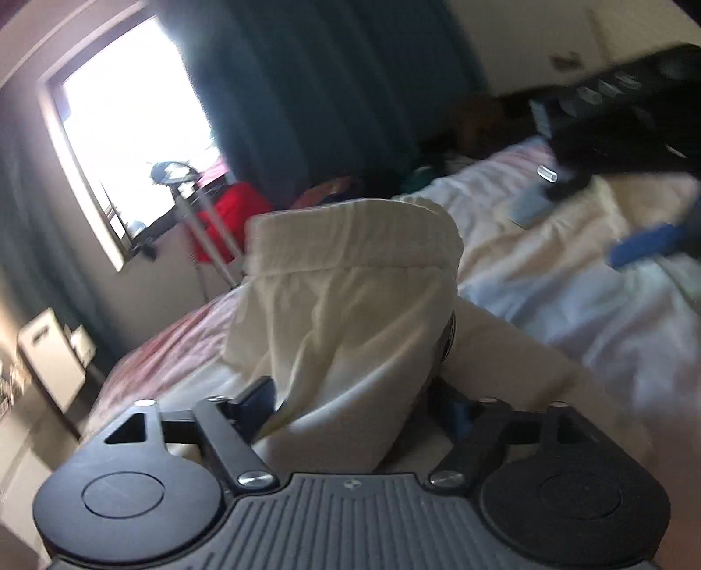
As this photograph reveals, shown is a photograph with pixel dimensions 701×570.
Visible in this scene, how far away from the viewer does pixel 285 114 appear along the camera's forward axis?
1296 mm

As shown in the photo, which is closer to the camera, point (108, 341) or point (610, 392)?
point (610, 392)

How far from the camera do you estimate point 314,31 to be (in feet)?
3.872

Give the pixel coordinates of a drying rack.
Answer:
(192, 225)

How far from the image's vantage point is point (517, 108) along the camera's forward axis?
4.186ft

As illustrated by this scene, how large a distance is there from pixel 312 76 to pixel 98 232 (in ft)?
4.657

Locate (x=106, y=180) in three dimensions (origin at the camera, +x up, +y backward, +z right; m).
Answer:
(0.690, -1.383, -1.423)

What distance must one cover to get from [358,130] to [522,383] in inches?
60.29

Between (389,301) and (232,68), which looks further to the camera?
(232,68)

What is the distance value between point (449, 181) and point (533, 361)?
45.1 centimetres

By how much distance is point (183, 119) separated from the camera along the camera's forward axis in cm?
142.9

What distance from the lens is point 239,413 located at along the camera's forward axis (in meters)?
0.107

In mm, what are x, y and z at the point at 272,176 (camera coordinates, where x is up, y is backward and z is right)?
(554, -1360, -362)

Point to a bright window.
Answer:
(131,132)

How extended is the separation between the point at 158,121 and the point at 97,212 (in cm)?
62.0

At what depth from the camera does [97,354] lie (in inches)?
43.97

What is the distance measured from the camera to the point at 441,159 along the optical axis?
111.6cm

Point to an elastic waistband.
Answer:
(350, 237)

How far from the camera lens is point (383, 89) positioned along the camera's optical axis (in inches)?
52.68

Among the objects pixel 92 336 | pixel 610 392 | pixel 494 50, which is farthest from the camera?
pixel 494 50
